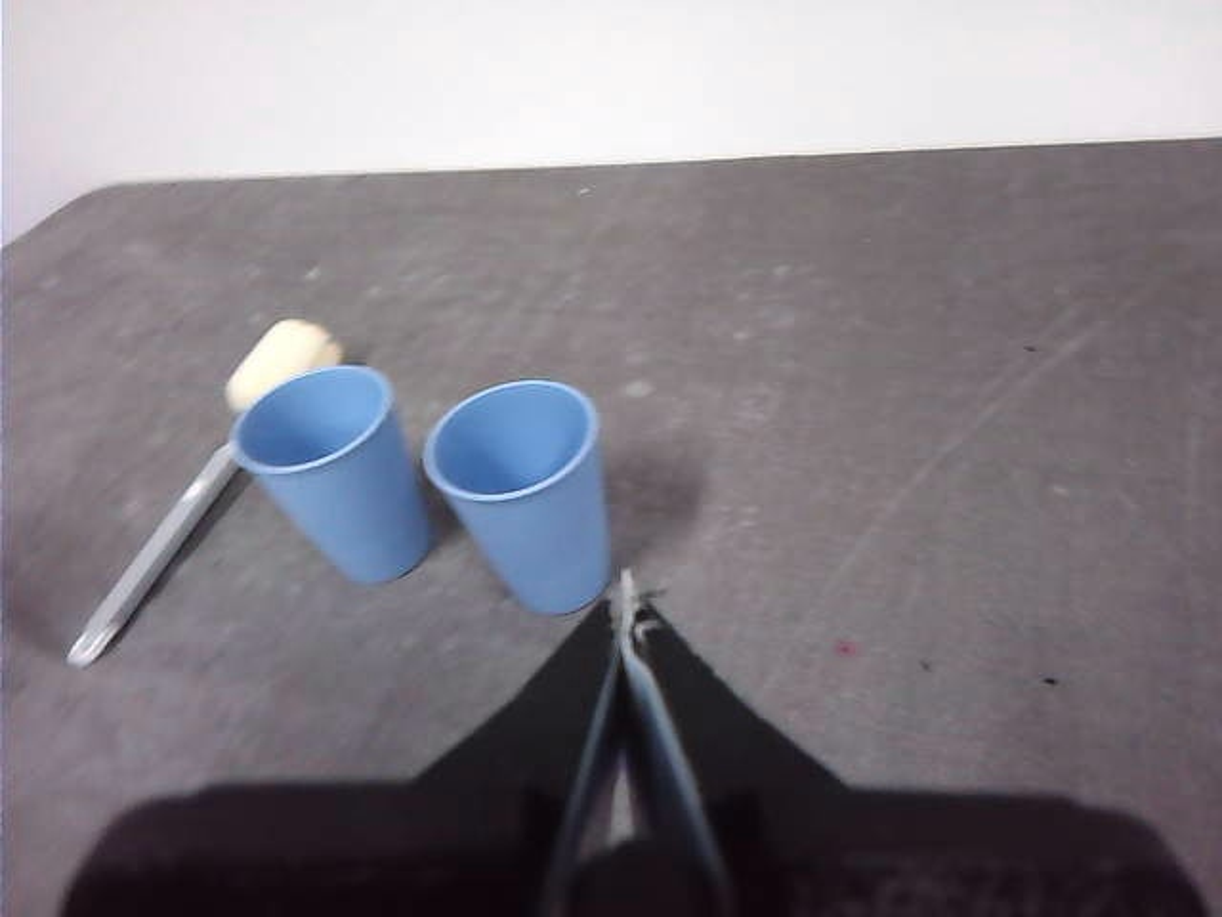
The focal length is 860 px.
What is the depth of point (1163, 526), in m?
0.431
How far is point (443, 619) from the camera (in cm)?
46.9
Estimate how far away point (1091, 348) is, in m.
0.528
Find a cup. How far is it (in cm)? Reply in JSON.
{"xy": [319, 440], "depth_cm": 48.0}
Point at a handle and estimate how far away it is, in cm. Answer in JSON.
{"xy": [104, 625], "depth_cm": 49.4}
